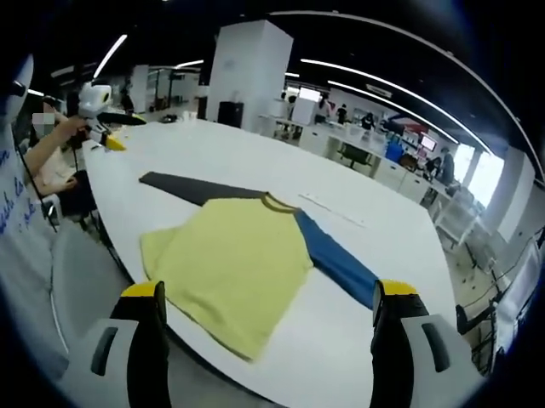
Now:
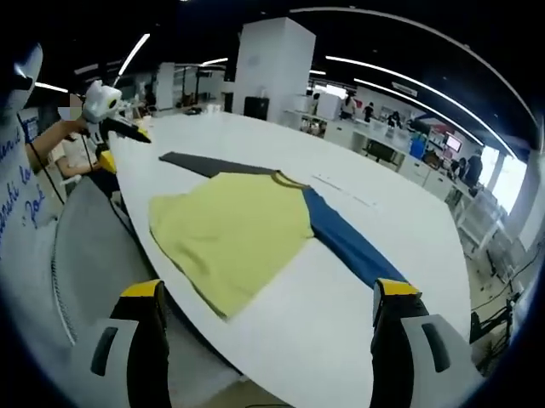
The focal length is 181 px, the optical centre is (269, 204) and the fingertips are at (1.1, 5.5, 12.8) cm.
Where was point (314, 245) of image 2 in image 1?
[315, 275]
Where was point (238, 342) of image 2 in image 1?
[266, 379]
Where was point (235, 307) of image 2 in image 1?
[256, 350]
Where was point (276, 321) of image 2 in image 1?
[294, 355]
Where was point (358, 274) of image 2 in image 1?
[360, 300]
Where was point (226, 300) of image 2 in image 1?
[247, 344]
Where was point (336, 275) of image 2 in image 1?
[340, 305]
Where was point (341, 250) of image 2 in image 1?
[340, 277]
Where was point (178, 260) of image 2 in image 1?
[188, 309]
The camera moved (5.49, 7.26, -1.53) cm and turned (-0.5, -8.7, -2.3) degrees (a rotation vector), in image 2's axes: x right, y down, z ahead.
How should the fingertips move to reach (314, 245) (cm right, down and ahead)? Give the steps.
Match in image 1: (315, 275)
Lens distortion: too large to triangulate
Depth by eye ~ 36.6 cm
Right of the camera ~ 9.6 cm
Down from the camera ~ 8.6 cm
From the fingertips = (right, down, depth) - fingertips = (9.6, 8.6, 36.6) - (1.1, 5.5, 12.8) = (8.5, 3.1, 23.8) cm
Would the fingertips close on that exact spot? no
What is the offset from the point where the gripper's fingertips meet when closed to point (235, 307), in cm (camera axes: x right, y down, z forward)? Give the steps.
Match in image 1: (256, 350)
Lens distortion: large, but it mostly cancels out here
With the camera's turn undone = (256, 350) rotated by (0.5, 8.7, 2.3) degrees = (278, 347)
Parallax in x = 278 - 235 = 43 px
Pixels from centre = 278 - 269 = 9 px
Depth = (focal length * move right - pixels from centre * move ahead) / parallax = (181 * 5.49 - 9 * (-1.53)) / 43 = (993.69 - (-13.77)) / 43 = 1007.46 / 43 = 23.4 cm
Right of the camera ~ -5.0 cm
Down from the camera ~ 15.3 cm
From the fingertips = (right, down, depth) - fingertips = (-5.0, 15.3, 23.4) - (1.1, 5.5, 12.8) = (-6.1, 9.8, 10.6) cm
Would the fingertips close on that exact spot? no
